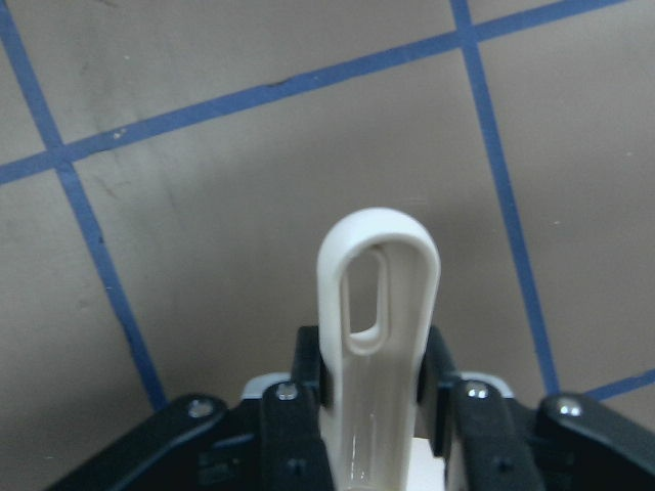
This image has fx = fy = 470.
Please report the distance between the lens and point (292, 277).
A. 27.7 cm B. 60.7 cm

A

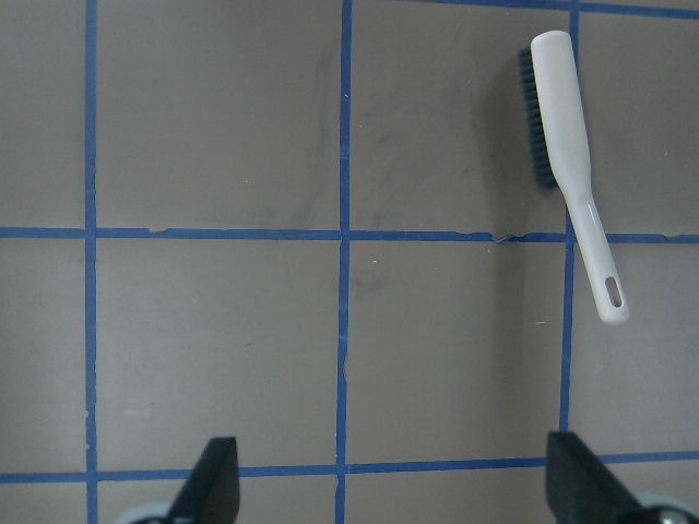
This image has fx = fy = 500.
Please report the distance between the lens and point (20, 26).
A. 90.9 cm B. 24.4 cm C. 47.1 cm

C

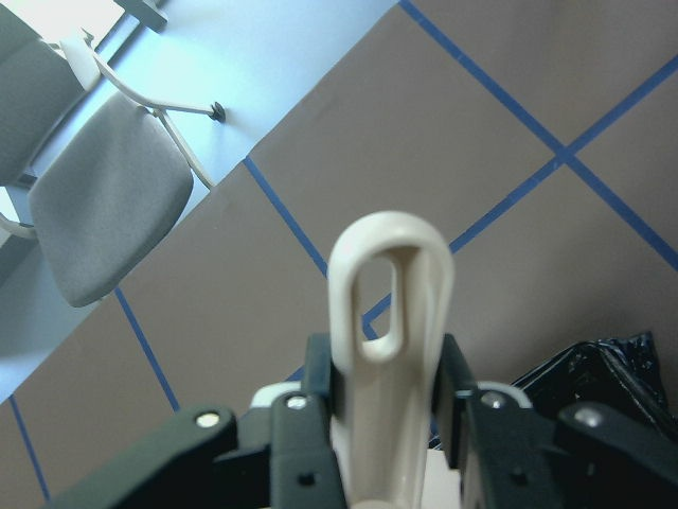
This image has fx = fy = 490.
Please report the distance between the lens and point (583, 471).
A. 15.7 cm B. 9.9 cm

B

